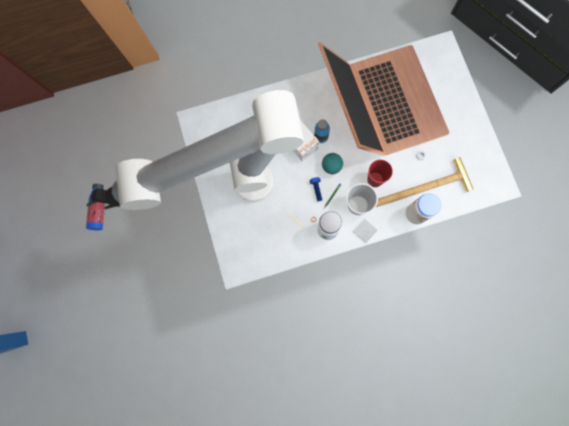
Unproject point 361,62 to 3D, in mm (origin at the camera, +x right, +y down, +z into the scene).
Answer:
(250, -493, 1287)

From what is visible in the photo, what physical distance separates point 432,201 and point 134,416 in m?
1.595

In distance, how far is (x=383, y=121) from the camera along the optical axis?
1.245 m

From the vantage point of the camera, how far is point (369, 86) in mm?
1269

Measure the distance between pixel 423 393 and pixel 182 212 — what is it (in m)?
1.396

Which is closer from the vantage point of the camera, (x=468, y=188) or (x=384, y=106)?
(x=468, y=188)

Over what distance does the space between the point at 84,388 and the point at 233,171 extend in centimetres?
139.0

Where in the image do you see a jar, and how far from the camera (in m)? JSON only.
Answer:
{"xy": [329, 225], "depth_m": 1.060}

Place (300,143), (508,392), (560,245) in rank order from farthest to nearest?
(560,245), (508,392), (300,143)

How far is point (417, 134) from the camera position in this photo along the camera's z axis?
1230mm

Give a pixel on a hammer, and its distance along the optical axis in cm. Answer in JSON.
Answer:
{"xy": [432, 184], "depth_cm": 118.4}

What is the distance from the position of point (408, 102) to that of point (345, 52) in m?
0.932

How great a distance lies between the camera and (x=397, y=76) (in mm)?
1271

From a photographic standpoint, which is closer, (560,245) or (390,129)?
(390,129)

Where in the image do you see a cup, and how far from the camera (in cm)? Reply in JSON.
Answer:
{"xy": [361, 199], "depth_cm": 120.9}

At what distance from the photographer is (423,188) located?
1184mm

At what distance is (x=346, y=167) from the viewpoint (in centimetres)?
123.5

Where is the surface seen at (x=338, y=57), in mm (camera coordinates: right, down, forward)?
(167, -479, 1214)

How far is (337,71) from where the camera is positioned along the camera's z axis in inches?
45.01

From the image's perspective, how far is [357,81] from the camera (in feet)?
4.185
